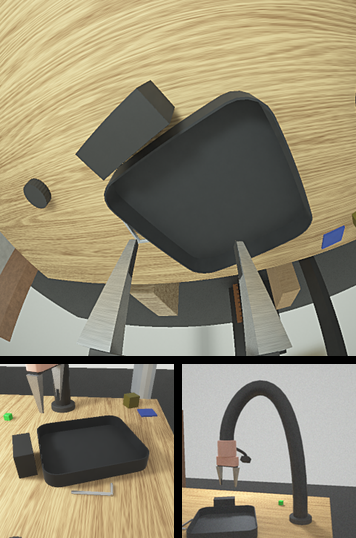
**Question:** Compare the surface at [269, 276] with the tray @ [214, 186]: which one is closer to the camera?
**Answer:** The tray @ [214, 186].

**Question:** Need depth of the surface at [109, 70] from the camera.
**Answer:** Roughly 7.4 inches.

**Question:** How much distance separates the camera from the block @ [126, 130]?
**Answer:** Roughly 6.4 inches.

**Question:** Verify: the cap @ [37, 193] has smaller depth from the camera than the tile @ [332, 237]. Reply YES or NO.
**Answer:** YES.

**Question:** What is the depth value of the hex key @ [135, 235]?
**Answer:** Roughly 13.0 inches.

